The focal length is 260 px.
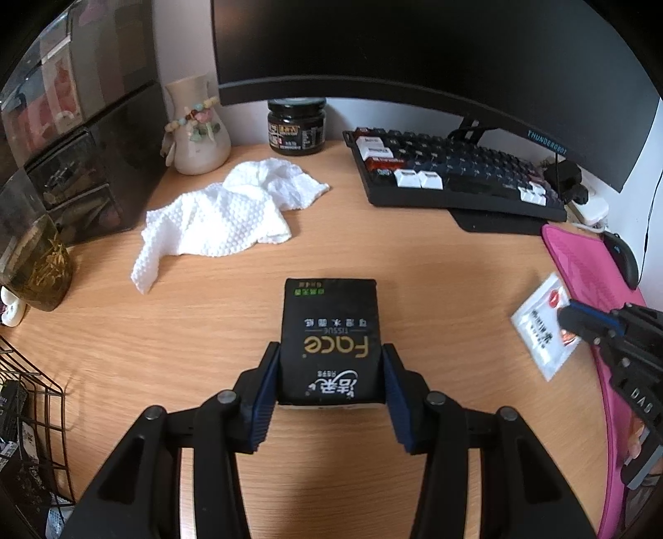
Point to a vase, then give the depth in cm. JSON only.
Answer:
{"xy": [194, 128], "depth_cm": 19.3}

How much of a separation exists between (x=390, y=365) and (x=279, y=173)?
185mm

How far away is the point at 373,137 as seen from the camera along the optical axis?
232 mm

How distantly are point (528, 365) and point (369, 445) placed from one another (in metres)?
0.125

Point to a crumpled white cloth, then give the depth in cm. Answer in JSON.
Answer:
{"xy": [223, 216], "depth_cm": 16.1}

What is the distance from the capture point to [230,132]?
25.2 cm

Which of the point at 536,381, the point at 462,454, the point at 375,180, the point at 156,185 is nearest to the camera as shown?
the point at 462,454

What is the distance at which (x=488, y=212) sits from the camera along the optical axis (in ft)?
0.723

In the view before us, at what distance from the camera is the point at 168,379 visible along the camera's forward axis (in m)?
0.118

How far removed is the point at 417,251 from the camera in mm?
185

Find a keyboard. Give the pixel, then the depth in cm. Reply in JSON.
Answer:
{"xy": [451, 174], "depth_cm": 21.2}

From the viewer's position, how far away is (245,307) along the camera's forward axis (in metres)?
0.150

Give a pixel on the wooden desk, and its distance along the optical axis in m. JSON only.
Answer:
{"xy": [206, 353], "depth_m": 0.131}

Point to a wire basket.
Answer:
(25, 414)

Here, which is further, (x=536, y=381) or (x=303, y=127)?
(x=303, y=127)

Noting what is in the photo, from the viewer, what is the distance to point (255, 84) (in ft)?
0.365

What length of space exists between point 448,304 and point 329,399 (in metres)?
0.106

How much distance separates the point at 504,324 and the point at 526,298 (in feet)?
0.140

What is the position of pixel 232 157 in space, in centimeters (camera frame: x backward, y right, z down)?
(-25.4, -11.2, -14.3)

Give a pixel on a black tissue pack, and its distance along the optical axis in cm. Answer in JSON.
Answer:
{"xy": [330, 327], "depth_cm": 11.2}

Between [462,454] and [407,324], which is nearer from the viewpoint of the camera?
[462,454]

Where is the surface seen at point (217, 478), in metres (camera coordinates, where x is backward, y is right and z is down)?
(-0.042, -0.027, 0.047)

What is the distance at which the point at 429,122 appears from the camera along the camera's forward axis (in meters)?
0.273
